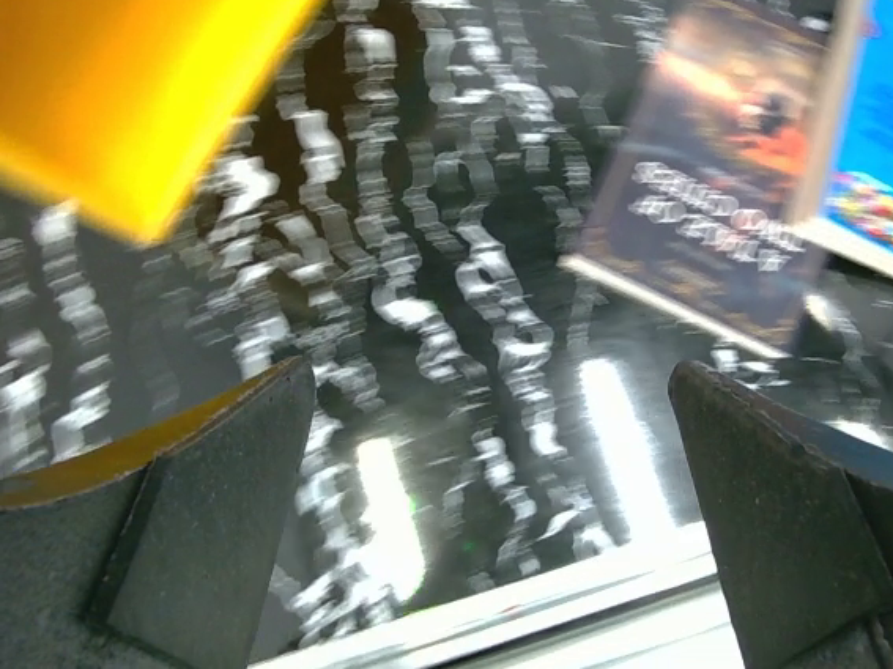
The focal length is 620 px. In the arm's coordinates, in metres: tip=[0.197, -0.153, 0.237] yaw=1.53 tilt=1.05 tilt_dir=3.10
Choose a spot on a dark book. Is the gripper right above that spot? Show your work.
Dark book: at (687, 236)
Spot straight below the gripper: (496, 396)
Error right in the picture: about 0.114 m
Error up in the picture: about 0.097 m
Picture right, in the arm's axes = (cos(yaw), sin(yaw)) = (cos(1.53), sin(1.53)) = (0.041, 0.999)
Picture up, in the arm's axes = (-sin(yaw), cos(yaw)) = (-0.999, 0.041)
Move = error right * picture right + error up * picture up = 0.114 * (0.041, 0.999) + 0.097 * (-0.999, 0.041) = (-0.092, 0.118) m
Target = tip + move = (0.197, -0.153) + (-0.092, 0.118) = (0.105, -0.035) m
Distance to move = sqrt((-0.092)^2 + 0.118^2) = 0.150 m
Lined up (within 0.02 m)? 0.150 >= 0.02, so no
